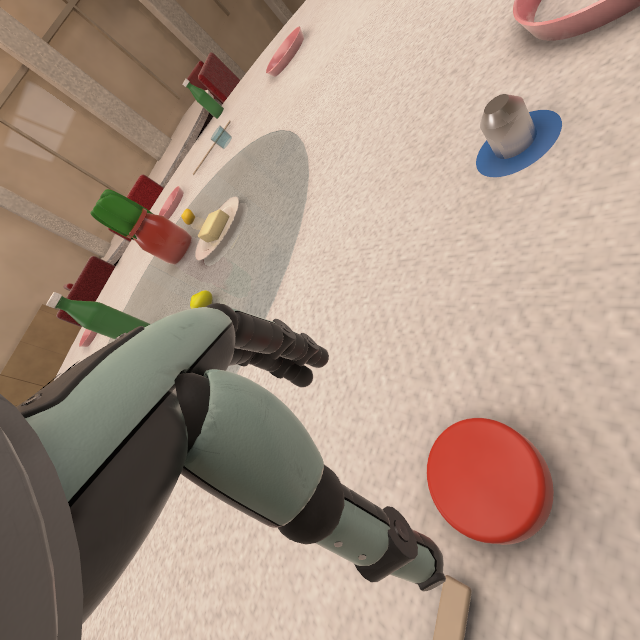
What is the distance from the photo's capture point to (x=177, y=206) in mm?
1417

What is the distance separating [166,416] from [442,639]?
23.0 cm

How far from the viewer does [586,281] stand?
0.23 meters

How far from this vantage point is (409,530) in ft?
0.33

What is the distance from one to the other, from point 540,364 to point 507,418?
0.04 m

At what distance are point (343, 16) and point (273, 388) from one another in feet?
3.30

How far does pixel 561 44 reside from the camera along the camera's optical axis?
0.34 meters

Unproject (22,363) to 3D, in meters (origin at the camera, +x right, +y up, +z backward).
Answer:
(-2.533, -0.370, -2.966)

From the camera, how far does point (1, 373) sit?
2.89 meters

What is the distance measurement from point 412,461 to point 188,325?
0.23 m

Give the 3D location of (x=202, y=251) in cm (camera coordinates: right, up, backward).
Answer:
(-28.5, 16.6, -84.5)

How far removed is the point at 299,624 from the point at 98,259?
8.052 feet

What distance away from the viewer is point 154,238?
935 mm

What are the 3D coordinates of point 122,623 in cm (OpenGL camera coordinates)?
(-24.8, -38.2, -43.8)

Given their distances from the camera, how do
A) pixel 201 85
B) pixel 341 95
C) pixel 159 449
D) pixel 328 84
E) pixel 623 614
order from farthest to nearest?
1. pixel 201 85
2. pixel 328 84
3. pixel 341 95
4. pixel 623 614
5. pixel 159 449

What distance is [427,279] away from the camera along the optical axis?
32.9 cm

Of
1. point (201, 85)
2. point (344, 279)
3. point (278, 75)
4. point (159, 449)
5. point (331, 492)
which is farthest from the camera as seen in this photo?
point (201, 85)

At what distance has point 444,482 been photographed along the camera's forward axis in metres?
0.22

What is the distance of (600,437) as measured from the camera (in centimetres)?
19.3

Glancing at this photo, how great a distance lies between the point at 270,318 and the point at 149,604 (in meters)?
0.38

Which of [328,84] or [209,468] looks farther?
[328,84]

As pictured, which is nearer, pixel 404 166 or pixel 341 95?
pixel 404 166

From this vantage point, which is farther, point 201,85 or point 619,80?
point 201,85
